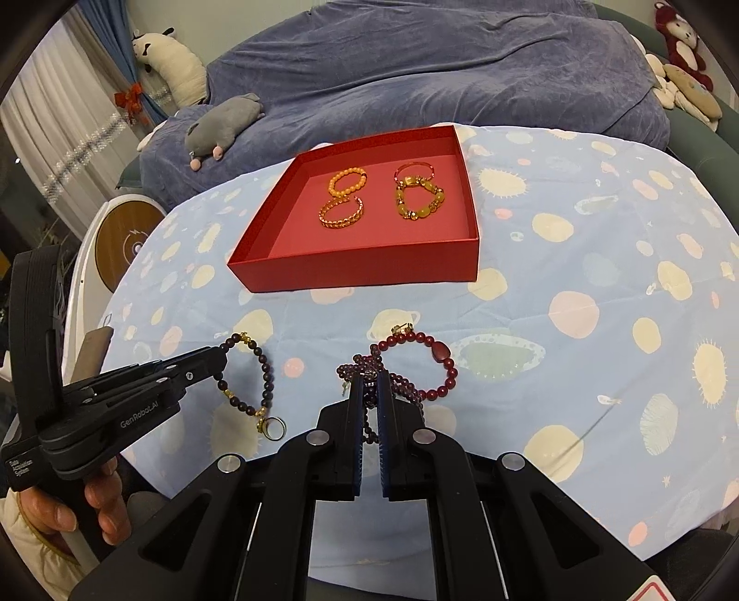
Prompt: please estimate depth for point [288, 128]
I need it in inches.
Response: About 33.1 in

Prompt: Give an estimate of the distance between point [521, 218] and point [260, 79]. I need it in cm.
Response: About 151.5 cm

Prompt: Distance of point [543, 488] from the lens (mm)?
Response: About 53 mm

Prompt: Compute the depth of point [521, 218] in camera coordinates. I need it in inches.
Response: About 10.2 in

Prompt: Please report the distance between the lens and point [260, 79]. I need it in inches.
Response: About 40.3 in

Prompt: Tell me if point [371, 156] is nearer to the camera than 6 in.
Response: No

